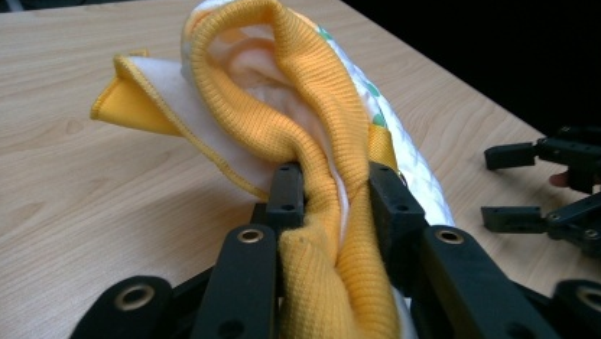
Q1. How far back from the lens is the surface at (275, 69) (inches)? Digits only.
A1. 4.1

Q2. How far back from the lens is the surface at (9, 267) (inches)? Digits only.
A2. 6.6

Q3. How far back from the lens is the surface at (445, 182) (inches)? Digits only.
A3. 11.2

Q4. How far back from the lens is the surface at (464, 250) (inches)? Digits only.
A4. 2.5

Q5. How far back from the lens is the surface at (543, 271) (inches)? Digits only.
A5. 9.7

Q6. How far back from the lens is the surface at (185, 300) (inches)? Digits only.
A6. 2.5

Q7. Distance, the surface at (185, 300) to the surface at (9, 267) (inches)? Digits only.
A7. 6.7

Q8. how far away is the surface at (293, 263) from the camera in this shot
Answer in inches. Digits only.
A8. 2.7

